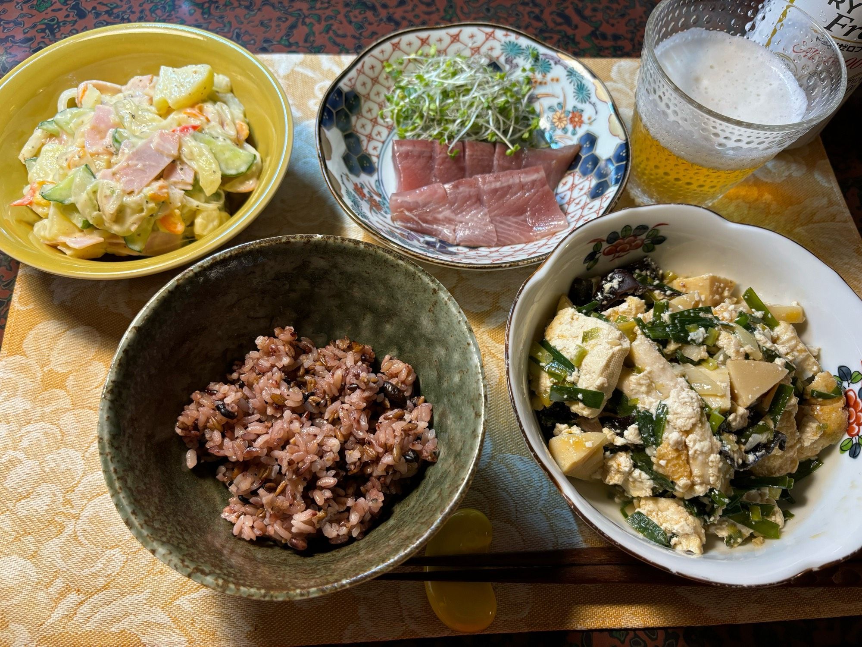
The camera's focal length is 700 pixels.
[request] Range to the crumbled tofu at (595,356), in m?
[reply] About 0.257 meters from the camera.
[request] Looking at this photo, is the wooden chopstick at (528,558) farther from the camera than the blue and white floral plate?
[reply] No.
[request] depth check: point (332,263) vs point (524,0), which is farther
[reply] Point (524,0) sits farther back.
[request] From the camera, how far is the tofu and bamboo shoot stir fry at (685,401), in m?
[reply] Looks like 0.249 meters.
[request] What distance separates point (709,491) from the camera, in m?
[reply] About 0.252 meters from the camera.
[request] Estimate depth: point (744,63). Use m.
[reply] It's 0.346 meters away.
[request] How far is the crumbled tofu at (595,356) located from the blue and white floral plate at (559,126), in m?
[reply] About 0.185 meters.
